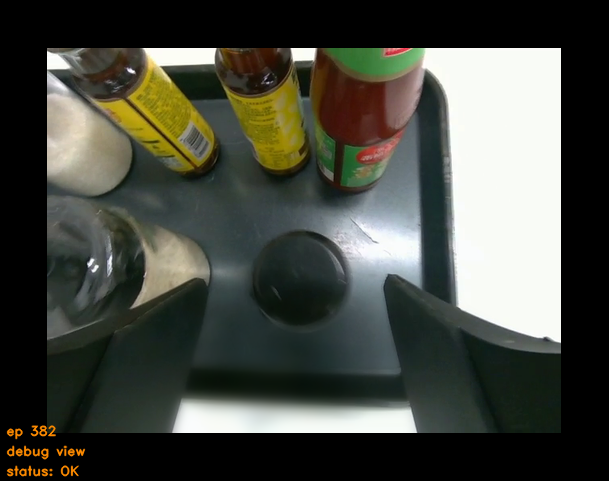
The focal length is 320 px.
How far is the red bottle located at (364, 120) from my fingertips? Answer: About 0.080 metres from the red bottle located at (364, 120).
